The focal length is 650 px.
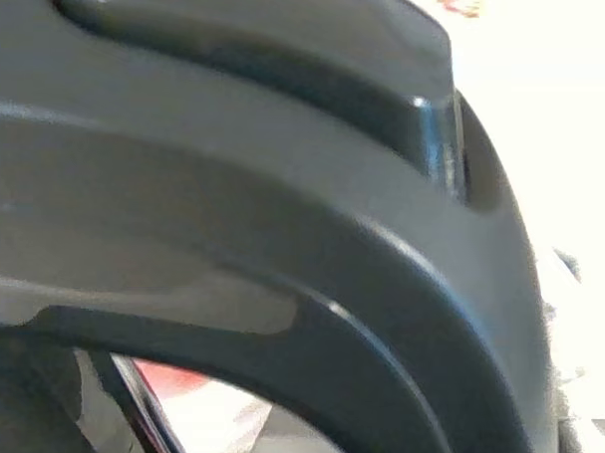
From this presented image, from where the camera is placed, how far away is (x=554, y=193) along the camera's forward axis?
23.34 inches

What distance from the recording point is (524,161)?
62.9cm

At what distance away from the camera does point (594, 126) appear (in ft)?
2.253

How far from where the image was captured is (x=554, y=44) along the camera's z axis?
83.9 cm

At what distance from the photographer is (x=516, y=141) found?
0.655m

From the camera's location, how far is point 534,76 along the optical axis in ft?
2.520
